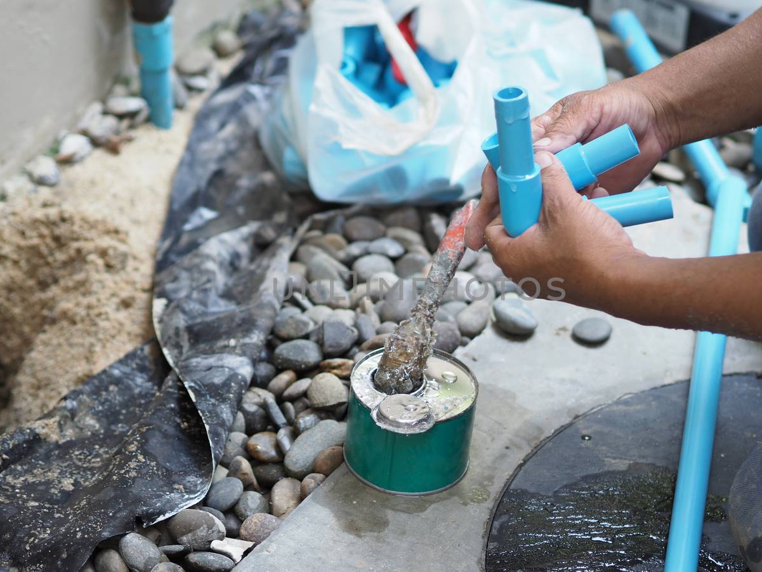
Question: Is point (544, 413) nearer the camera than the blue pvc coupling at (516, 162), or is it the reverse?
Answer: the blue pvc coupling at (516, 162)

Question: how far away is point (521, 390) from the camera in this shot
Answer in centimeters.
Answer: 110.0 centimeters

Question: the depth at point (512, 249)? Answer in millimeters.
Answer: 871 millimeters

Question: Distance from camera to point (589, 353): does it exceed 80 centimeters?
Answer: yes

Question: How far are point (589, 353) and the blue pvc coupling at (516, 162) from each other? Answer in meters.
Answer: 0.349 meters

